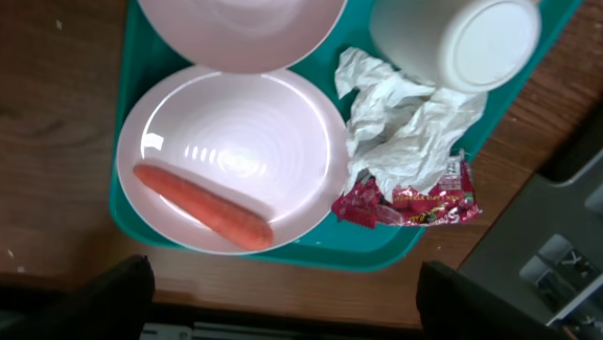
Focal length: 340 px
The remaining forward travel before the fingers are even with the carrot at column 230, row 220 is 17.4 cm.
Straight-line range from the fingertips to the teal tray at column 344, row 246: 29.1 cm.
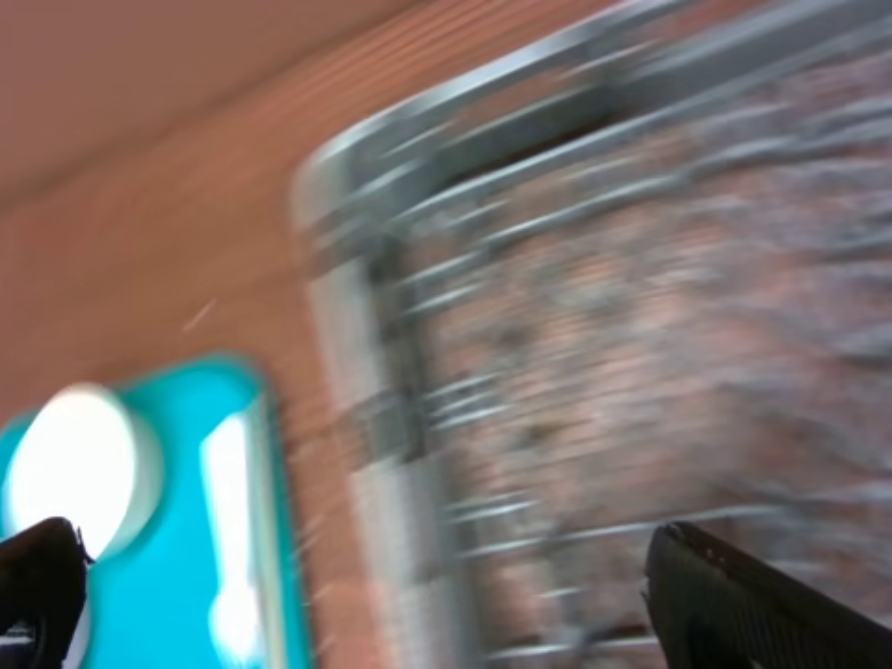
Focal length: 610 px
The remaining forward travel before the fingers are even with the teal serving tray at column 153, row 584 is 25.3 cm.
